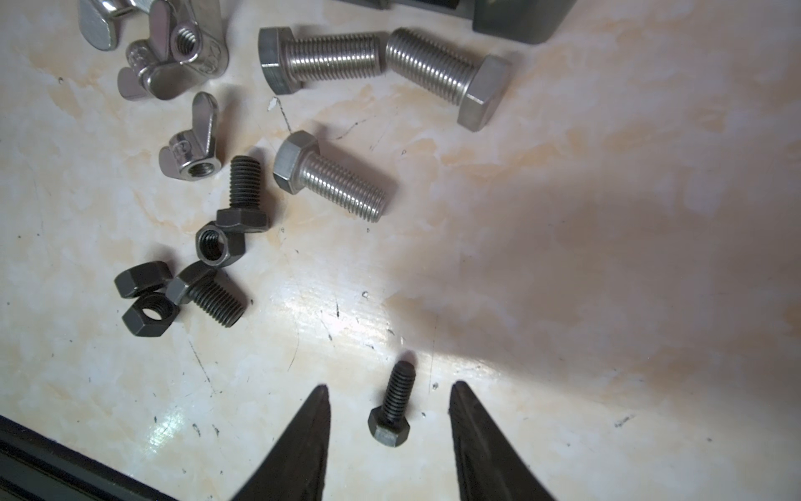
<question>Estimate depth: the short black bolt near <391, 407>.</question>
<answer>134 mm</answer>
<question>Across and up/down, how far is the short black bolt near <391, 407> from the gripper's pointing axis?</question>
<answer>1 mm left, 37 mm down</answer>
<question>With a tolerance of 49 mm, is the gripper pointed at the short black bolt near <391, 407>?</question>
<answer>yes</answer>
